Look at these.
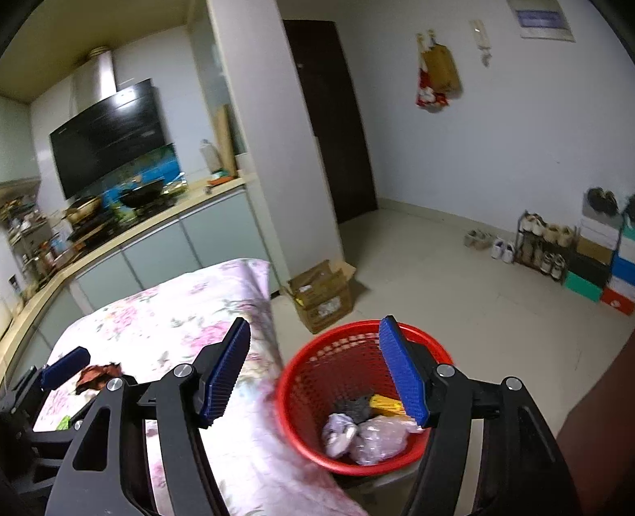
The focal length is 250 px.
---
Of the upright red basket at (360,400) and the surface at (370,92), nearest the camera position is the upright red basket at (360,400).
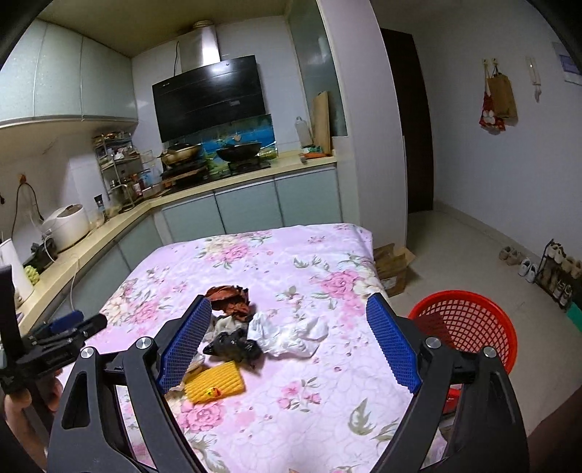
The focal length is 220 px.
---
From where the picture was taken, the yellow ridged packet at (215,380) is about 0.231 metres away.
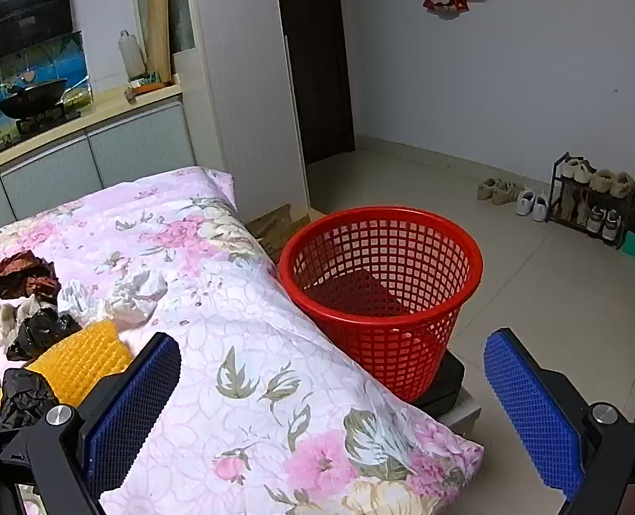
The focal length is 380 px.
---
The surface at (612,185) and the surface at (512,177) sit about 0.667 metres from each other.
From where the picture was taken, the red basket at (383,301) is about 0.520 metres away.
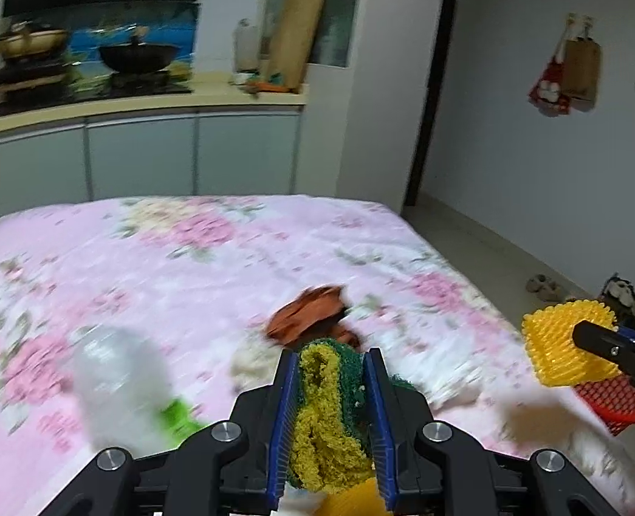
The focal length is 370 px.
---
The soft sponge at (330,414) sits 0.101 metres from the camera.
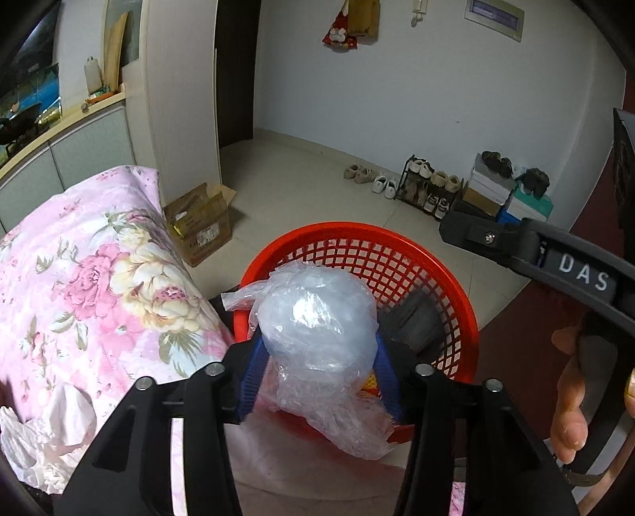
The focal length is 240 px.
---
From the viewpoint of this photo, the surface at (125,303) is 0.134 metres away.
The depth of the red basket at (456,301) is 0.208 metres.
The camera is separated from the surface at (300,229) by 0.234 metres.
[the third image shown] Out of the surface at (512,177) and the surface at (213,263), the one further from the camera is the surface at (512,177).
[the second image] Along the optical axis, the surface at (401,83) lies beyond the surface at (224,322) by 1.302 metres.
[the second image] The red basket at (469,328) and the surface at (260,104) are 1.749 metres apart.
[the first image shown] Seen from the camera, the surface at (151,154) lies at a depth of 1.339 metres.
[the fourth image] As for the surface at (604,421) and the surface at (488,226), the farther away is the surface at (488,226).
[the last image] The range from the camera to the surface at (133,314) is 0.130 metres.
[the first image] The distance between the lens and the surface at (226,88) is 0.883 metres.
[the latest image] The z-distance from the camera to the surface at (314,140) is 1.924 metres.
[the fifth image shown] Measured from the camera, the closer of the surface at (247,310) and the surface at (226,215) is the surface at (247,310).
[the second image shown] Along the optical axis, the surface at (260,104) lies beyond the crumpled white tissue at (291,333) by 1.188 metres.
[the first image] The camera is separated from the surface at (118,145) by 1.112 metres.
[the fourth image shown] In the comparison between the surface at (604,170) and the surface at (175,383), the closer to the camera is the surface at (175,383).
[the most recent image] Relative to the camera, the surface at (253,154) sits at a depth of 1.848 metres.
